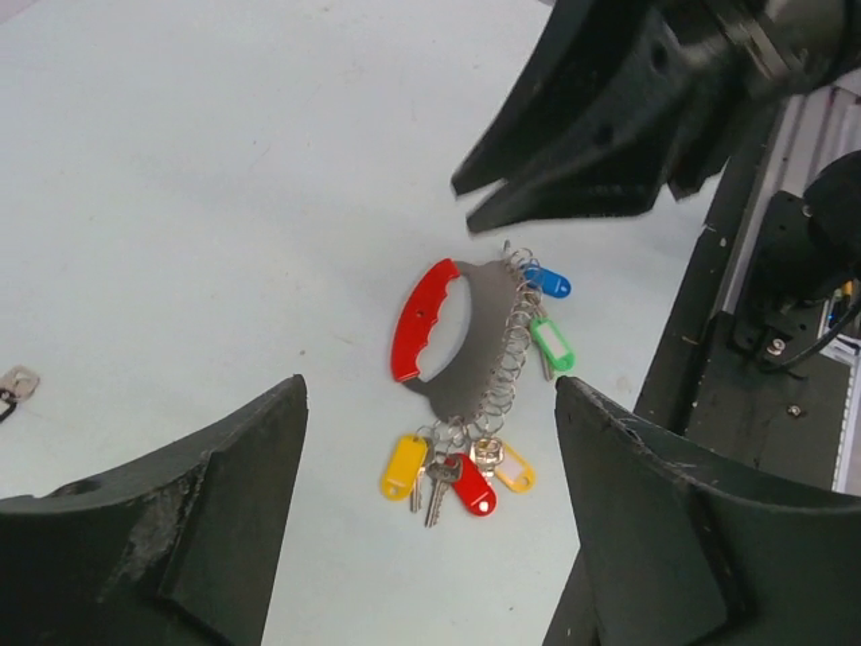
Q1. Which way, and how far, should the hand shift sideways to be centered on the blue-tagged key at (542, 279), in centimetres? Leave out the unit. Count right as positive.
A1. 9.6

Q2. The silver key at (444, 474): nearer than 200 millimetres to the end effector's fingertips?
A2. no

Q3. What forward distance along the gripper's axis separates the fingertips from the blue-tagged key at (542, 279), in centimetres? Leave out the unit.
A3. 24.1

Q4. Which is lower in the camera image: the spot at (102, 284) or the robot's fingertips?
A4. the robot's fingertips

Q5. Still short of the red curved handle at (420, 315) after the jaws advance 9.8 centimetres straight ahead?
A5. yes

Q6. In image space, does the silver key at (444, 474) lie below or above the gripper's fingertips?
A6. below

